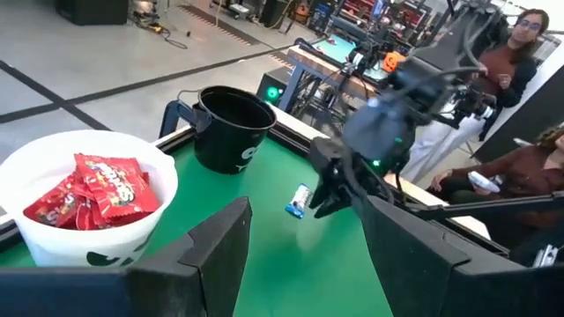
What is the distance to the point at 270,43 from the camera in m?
4.822

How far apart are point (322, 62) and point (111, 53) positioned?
209.1 cm

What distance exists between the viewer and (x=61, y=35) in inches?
98.96

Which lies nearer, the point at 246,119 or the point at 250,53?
the point at 246,119

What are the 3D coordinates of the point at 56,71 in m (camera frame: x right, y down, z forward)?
(-1.661, -0.654, 2.066)

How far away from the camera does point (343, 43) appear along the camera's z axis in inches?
93.77

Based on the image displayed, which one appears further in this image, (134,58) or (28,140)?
(134,58)

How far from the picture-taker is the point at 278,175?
594 mm

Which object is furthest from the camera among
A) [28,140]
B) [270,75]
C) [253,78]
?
[253,78]

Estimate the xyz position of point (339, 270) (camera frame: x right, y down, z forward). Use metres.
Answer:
(0.089, 0.175, 0.454)

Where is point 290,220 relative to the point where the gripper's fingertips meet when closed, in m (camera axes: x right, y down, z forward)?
(0.001, 0.085, 0.392)

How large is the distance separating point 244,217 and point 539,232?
2.406 ft

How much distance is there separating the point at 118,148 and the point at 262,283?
250 millimetres

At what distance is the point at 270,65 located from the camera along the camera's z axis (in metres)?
4.110

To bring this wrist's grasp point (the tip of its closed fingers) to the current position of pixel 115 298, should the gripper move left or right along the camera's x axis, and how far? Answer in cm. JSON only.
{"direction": "left", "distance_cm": 3.1}

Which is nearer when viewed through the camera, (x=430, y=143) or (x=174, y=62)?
(x=430, y=143)

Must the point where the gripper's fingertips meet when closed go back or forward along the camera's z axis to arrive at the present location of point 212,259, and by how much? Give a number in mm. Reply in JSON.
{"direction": "back", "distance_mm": 45}

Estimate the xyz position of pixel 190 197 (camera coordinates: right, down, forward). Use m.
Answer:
(-0.149, 0.059, 0.457)

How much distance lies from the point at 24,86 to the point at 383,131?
2344 millimetres

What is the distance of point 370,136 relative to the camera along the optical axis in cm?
34.4

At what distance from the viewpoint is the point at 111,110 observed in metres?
1.950

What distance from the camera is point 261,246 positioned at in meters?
0.433

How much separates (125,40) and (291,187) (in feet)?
10.514

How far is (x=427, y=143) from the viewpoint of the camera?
232.2 centimetres

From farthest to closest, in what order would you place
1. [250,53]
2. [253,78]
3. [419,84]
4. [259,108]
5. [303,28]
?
[303,28]
[250,53]
[253,78]
[259,108]
[419,84]

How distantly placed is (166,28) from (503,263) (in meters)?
4.307

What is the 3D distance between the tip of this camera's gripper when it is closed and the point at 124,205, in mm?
238
